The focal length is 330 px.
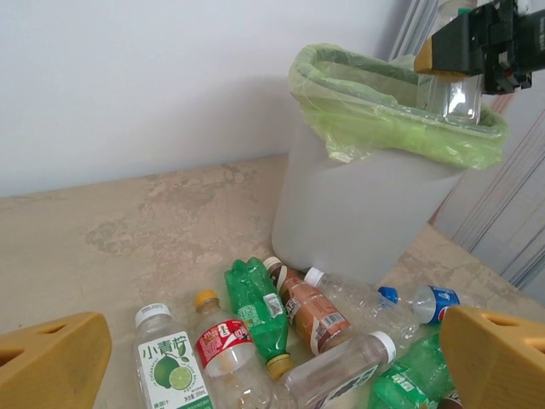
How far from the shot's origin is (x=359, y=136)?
0.36 m

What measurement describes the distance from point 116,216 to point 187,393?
33.5 centimetres

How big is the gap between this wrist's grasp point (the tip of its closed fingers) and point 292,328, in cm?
38.6

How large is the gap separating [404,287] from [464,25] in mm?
403

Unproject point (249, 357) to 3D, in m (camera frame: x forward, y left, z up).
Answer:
(0.357, 0.021, -0.168)

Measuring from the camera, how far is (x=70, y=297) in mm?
421

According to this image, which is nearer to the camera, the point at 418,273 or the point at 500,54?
the point at 500,54

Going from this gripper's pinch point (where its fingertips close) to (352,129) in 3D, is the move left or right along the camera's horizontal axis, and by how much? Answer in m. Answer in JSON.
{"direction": "right", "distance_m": 0.089}

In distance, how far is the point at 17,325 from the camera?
379 millimetres

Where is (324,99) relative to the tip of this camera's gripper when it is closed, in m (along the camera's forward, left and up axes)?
(0.257, -0.057, 0.143)

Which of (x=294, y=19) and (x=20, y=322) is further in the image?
(x=294, y=19)

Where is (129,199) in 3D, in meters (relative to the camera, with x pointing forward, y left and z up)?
(0.598, 0.252, 0.005)

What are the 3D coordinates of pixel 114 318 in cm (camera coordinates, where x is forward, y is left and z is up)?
(41.2, 19.3, -14.5)

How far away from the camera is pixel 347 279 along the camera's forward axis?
19.12 inches

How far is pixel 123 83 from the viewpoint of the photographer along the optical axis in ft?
1.85

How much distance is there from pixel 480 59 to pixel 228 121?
1.632 feet

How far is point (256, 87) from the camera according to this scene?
0.71m

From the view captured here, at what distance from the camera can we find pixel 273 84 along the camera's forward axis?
0.73m

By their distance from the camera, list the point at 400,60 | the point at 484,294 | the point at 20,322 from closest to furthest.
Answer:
1. the point at 20,322
2. the point at 400,60
3. the point at 484,294

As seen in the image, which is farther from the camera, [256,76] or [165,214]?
[256,76]

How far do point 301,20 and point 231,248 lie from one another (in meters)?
0.48

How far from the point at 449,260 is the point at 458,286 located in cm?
7.2

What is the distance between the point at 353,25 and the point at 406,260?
535 millimetres

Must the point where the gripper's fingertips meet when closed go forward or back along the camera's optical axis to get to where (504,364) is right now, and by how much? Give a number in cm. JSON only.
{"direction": "back", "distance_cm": 2.5}

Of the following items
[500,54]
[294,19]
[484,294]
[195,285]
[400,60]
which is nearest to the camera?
[500,54]

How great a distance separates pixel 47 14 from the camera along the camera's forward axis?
455mm

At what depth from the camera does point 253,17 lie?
61.8 centimetres
